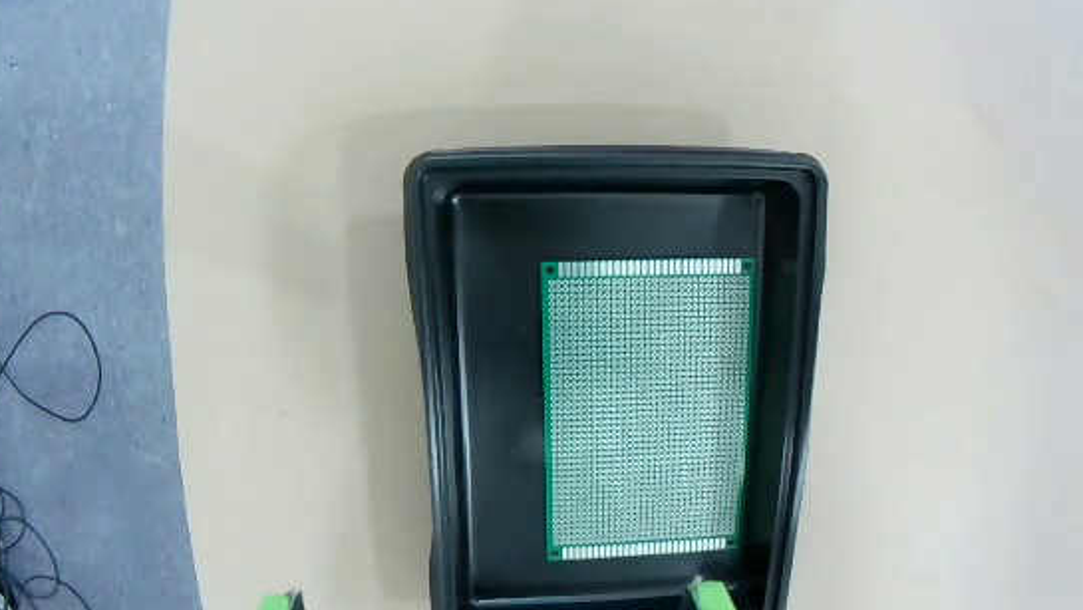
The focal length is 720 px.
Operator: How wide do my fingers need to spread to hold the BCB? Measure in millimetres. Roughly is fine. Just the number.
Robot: 79
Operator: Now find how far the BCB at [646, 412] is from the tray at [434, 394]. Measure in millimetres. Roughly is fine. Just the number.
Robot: 84
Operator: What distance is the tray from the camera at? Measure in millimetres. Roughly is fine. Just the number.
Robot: 231
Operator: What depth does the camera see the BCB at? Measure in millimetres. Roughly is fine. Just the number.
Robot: 264
